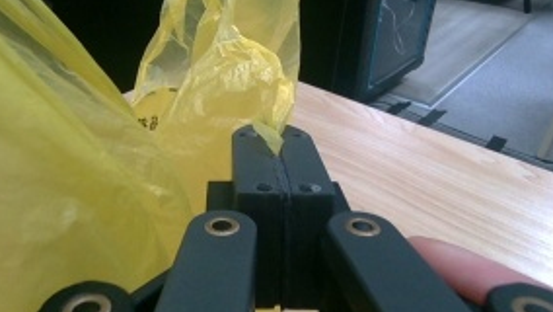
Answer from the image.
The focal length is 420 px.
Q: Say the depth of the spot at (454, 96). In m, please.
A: 1.911m, roughly.
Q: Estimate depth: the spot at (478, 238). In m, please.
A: Around 0.371m.
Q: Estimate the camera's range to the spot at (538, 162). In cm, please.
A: Its depth is about 153.1cm.
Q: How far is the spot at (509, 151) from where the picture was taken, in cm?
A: Estimated at 159.4cm.
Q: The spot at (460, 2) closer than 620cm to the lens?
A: Yes.
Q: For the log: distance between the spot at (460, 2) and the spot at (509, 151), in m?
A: I get 1.762m.
